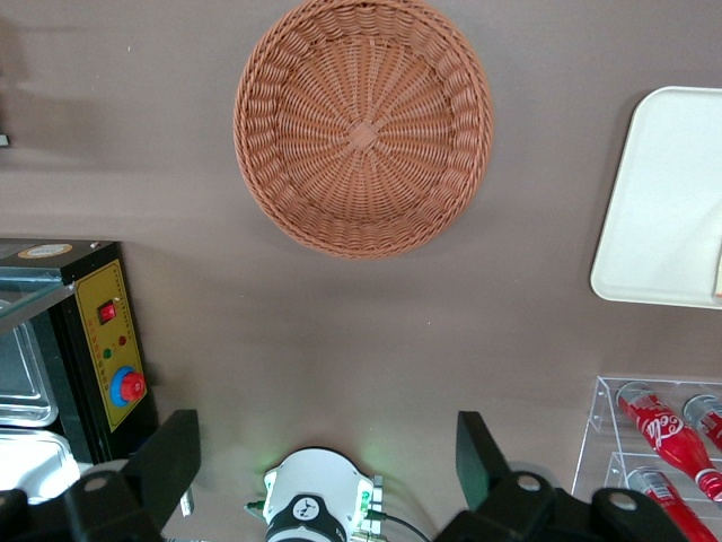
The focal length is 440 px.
The tray at (666, 203): more than 30 cm from the lens or not? Format: JSON
Answer:
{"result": true}
Quick one: depth of the black control box at (107, 363) in centimeters? Format: JSON
Answer:
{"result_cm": 59.5}
Depth of the basket at (364, 124) from the viewer in centimeters? Format: JSON
Answer:
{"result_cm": 53.0}
Which is nearest the camera out of the spot at (342, 183) and the spot at (366, 375)? Format: JSON
Answer:
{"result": "spot at (342, 183)"}
nearer the camera? the spot at (282, 403) or the spot at (679, 29)
Format: JSON
Answer:
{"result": "spot at (679, 29)"}
So how far away from us is the spot at (443, 252) in this picture in centimeters? Format: JSON
Answer:
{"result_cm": 59.1}
What's the distance from my viewpoint to the spot at (161, 343) in centimeters? Format: JSON
Answer:
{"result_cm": 68.4}
